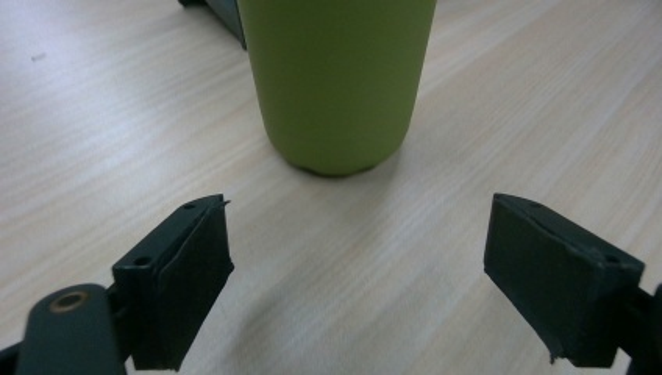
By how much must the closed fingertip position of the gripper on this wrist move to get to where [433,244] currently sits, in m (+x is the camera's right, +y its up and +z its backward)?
(0.031, -0.015, -0.023)

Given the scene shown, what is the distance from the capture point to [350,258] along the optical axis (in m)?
0.132

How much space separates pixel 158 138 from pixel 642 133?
25.2 centimetres

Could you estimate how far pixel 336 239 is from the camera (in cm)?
13.8

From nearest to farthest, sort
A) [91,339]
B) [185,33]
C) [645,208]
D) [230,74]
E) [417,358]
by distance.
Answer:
[91,339] → [417,358] → [645,208] → [230,74] → [185,33]

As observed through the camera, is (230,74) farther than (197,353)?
Yes

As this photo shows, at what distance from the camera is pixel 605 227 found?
0.141 meters

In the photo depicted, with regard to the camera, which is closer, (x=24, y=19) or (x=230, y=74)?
(x=230, y=74)

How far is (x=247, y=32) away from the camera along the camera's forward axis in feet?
0.404

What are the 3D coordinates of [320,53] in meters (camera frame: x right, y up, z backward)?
(-0.003, 0.044, -0.112)

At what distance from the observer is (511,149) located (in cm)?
16.9

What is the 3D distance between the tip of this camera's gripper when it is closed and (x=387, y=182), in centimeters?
4.7

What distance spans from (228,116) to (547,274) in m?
0.162

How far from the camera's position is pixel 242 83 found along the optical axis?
0.664ft

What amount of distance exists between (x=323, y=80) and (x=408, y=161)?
65mm

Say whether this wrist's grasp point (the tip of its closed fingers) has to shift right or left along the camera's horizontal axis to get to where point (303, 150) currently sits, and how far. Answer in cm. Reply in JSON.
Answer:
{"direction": "left", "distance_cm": 2.1}

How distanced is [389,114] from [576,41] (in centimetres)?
19.4

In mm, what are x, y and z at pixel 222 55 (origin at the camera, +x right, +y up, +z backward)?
(-71, 87, -222)

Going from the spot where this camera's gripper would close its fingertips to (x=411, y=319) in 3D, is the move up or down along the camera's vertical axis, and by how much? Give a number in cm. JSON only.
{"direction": "down", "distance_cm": 3.9}

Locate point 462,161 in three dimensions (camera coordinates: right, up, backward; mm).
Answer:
(64, 13, -164)

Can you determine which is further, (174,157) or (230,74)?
(230,74)

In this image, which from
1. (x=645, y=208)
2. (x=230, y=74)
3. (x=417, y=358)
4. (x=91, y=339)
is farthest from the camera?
(x=230, y=74)

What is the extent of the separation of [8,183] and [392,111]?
0.578 ft

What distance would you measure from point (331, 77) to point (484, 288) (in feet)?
0.310

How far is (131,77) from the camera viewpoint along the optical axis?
0.679ft

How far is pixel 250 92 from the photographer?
0.646ft

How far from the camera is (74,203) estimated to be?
14.8 centimetres
